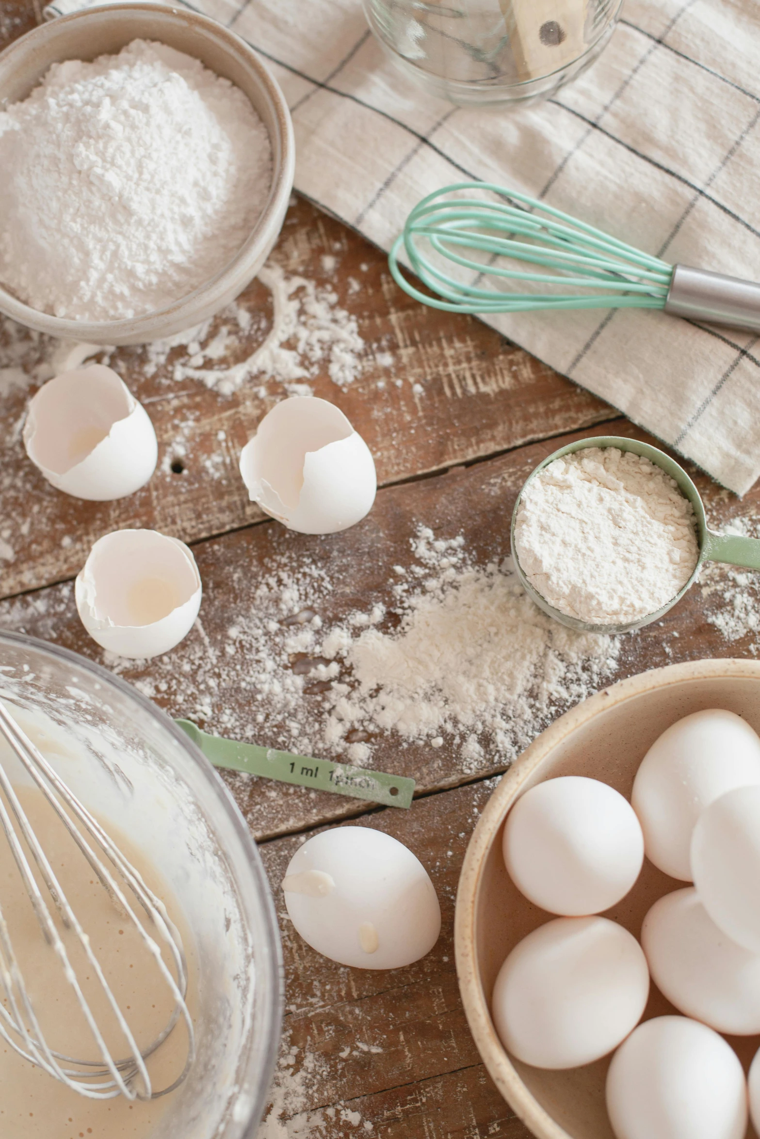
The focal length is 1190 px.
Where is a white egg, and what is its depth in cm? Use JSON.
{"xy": [361, 899], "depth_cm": 37.2}
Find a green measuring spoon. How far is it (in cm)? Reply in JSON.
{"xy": [302, 770], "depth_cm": 42.2}
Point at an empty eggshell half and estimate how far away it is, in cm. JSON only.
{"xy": [309, 467], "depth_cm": 39.8}
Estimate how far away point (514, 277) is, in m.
0.441
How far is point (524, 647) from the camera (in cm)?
42.6
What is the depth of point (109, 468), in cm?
41.7
